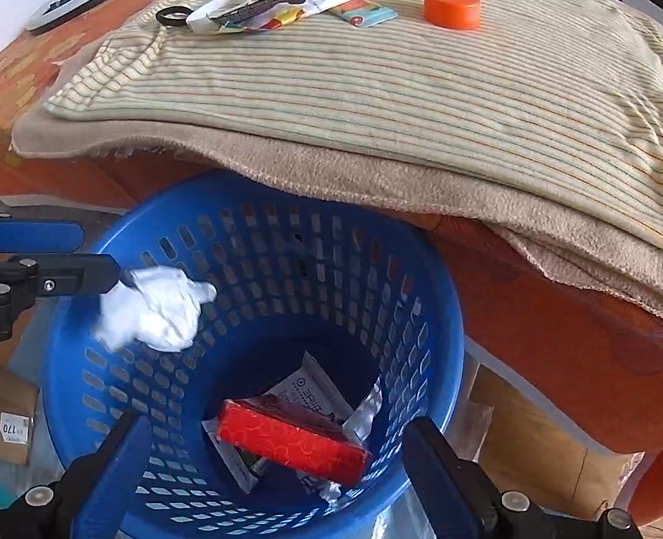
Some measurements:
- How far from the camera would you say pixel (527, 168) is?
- 0.176 metres
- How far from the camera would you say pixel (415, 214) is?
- 0.179 metres
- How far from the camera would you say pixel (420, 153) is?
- 0.183 metres
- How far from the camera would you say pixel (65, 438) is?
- 0.171 metres
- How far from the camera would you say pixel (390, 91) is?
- 0.215 metres
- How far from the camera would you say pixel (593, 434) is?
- 0.269 metres
